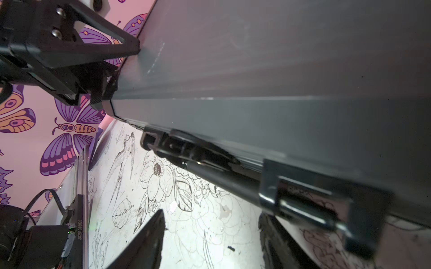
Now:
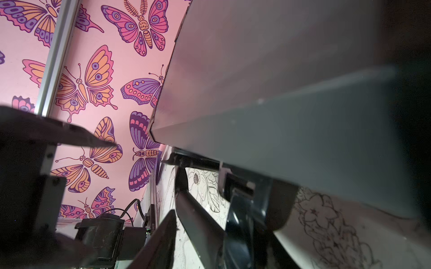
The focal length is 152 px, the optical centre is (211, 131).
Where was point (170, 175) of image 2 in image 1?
[114, 161]
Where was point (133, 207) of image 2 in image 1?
[43, 197]
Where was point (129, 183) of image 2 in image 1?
[41, 164]
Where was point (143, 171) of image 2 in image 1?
[67, 150]
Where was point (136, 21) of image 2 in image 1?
out of view
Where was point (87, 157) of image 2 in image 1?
out of view
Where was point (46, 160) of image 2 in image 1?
out of view
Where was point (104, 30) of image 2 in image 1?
out of view
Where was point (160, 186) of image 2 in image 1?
[96, 173]
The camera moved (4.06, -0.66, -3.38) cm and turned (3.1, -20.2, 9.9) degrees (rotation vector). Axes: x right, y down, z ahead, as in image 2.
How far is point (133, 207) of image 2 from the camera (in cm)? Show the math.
Match in image 1: (43, 197)
Lens distortion: small, but non-square pixels can throw off triangulation
Depth by eye ≈ 70.5 cm
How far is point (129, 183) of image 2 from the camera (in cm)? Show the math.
Match in image 1: (41, 164)
Lens distortion: small
Without the rotation = (41, 164) rotated by (-3.1, 20.2, -9.9) degrees = (135, 182)
Parallax in x = 135 − 129 = 6 px, too small to triangulate
Depth by eye ≈ 66.0 cm
